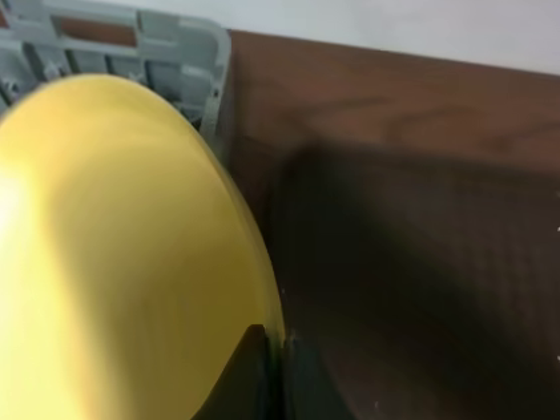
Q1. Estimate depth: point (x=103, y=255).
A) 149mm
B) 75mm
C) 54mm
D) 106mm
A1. A) 149mm

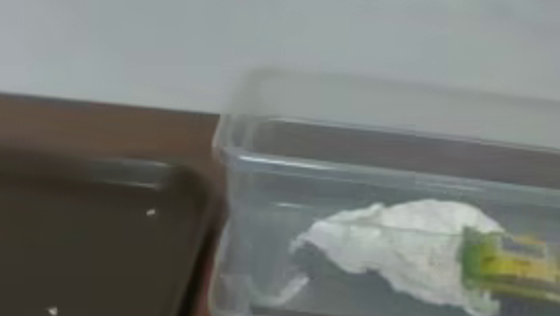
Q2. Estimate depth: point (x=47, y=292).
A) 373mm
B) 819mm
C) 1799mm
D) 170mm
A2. A) 373mm

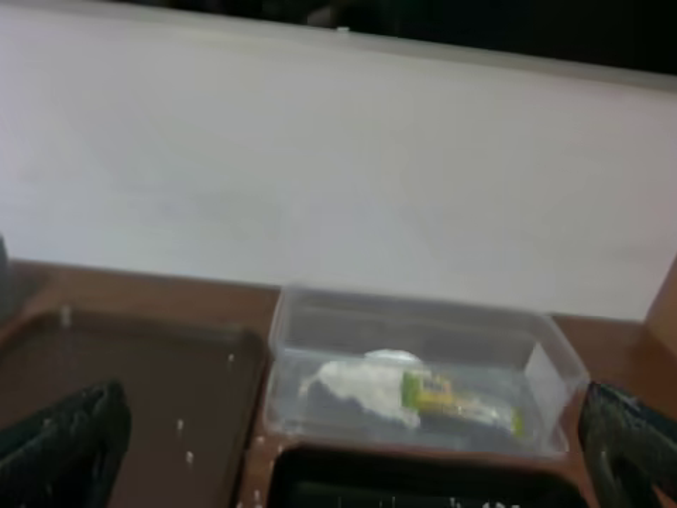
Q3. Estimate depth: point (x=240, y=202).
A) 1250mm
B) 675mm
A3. B) 675mm

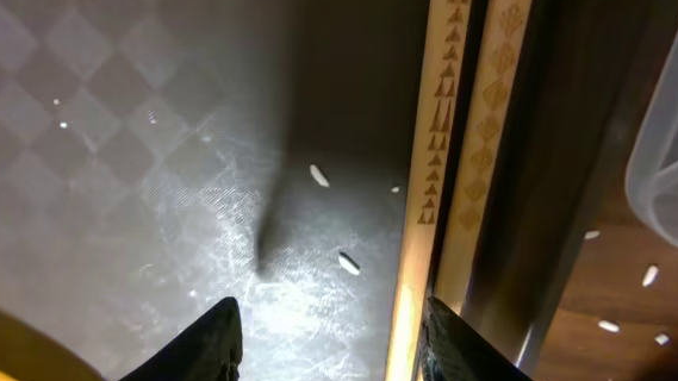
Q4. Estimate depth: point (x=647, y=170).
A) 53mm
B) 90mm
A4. B) 90mm

